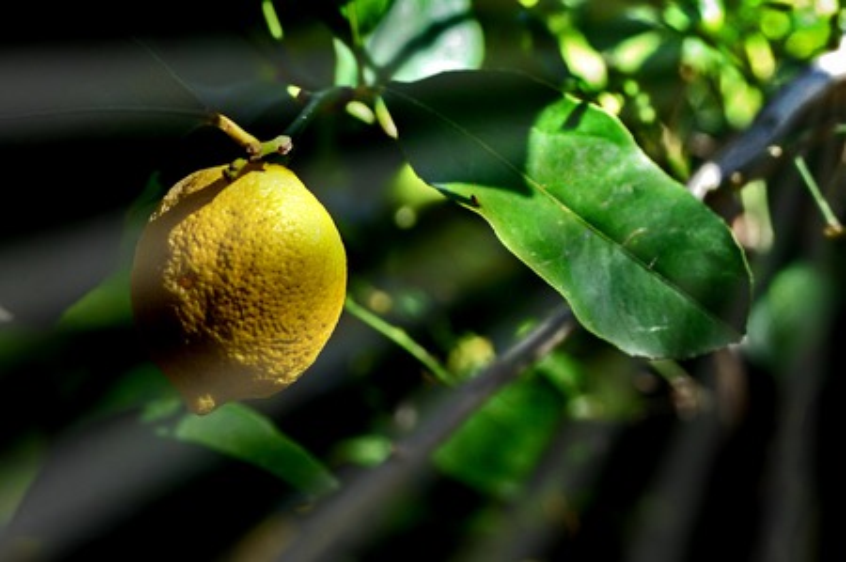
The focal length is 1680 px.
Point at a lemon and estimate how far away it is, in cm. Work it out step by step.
Location: (237, 282)
Edge pixels: (205, 412), (267, 164)
Apparent span = sqrt((267 - 205)**2 + (412 - 164)**2) = 256 px
Physical span ~ 7.5 cm
Distance = focal length * physical span / apparent span = 1680 * 7.5 / 256 = 49.2 cm
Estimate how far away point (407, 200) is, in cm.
69.7
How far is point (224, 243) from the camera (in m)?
0.488
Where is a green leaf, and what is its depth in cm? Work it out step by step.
Location: (579, 207)
Edge pixels: (391, 83), (741, 331)
Apparent span = sqrt((741 - 391)**2 + (331 - 83)**2) = 429 px
Physical span ~ 13.6 cm
Distance = focal length * physical span / apparent span = 1680 * 13.6 / 429 = 53.3 cm
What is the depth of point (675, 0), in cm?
69.4
